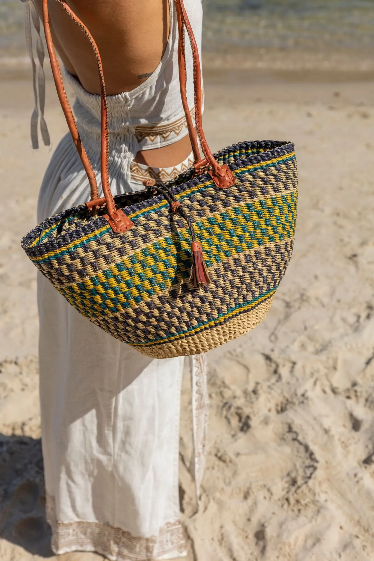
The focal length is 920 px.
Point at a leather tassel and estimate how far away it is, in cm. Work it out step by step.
Pixel: (198, 266)
Opposite edges: (195, 241), (200, 284)
Size in the image = √((200 - 195)² + (284 - 241)²) = 43 px
Actual size ≈ 6.7 cm
Depth = focal length × actual size / size in the image = 920 × 6.7 / 43 = 143.3 cm
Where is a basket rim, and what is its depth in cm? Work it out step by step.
Pixel: (149, 200)
Opposite edges: (23, 248), (290, 142)
Size in the image = √((290 - 23)² + (248 - 142)²) = 287 px
Actual size ≈ 46.9 cm
Depth = focal length × actual size / size in the image = 920 × 46.9 / 287 = 150.3 cm
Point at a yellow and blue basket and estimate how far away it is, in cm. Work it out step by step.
Pixel: (161, 255)
Opposite edges: (64, 295), (296, 210)
Size in the image = √((296 - 64)² + (295 - 210)²) = 247 px
Actual size ≈ 40.1 cm
Depth = focal length × actual size / size in the image = 920 × 40.1 / 247 = 149.4 cm
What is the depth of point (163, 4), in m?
1.50
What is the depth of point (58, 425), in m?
1.93
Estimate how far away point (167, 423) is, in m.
1.91
